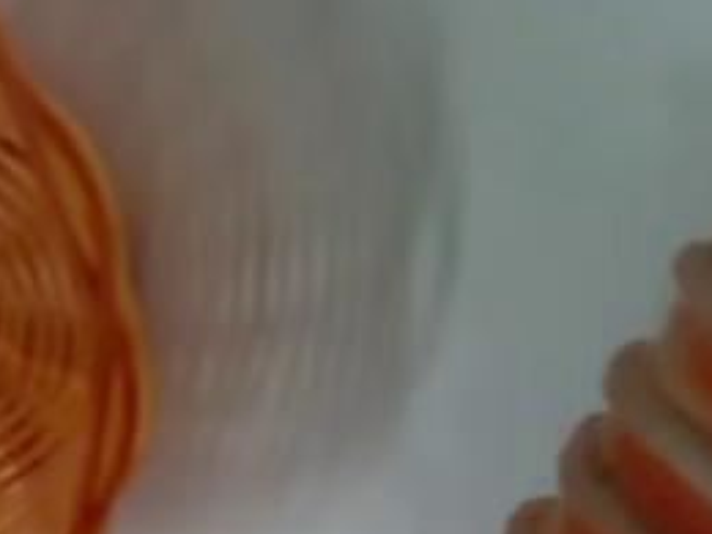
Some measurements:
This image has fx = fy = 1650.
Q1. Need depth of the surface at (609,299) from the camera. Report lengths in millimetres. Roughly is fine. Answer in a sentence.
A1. Seen from the camera, the surface at (609,299) lies at a depth of 252 millimetres.

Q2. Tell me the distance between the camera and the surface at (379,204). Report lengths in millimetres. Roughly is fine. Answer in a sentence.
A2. Looking through the camera, the surface at (379,204) is about 270 millimetres away.

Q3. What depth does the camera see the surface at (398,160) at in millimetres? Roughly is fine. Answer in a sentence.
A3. In camera coordinates, the surface at (398,160) has a depth of 268 millimetres.

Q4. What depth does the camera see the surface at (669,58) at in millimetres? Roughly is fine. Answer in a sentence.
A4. In this image, the depth of the surface at (669,58) is roughly 247 millimetres.

